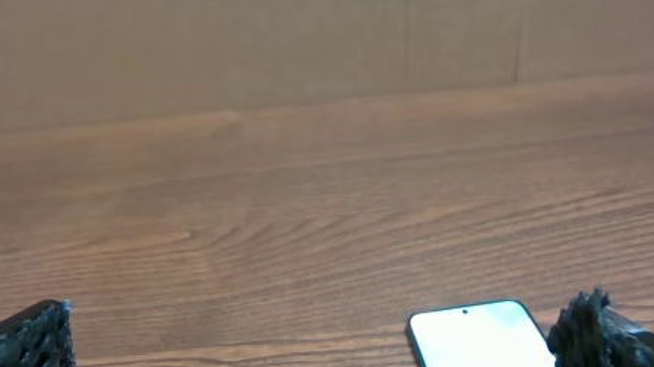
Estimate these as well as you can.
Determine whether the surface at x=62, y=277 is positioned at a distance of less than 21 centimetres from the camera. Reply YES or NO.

NO

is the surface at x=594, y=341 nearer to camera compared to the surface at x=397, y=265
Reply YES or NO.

YES

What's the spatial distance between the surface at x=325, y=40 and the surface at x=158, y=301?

38.2 centimetres

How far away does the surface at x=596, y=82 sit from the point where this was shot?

61.9 centimetres

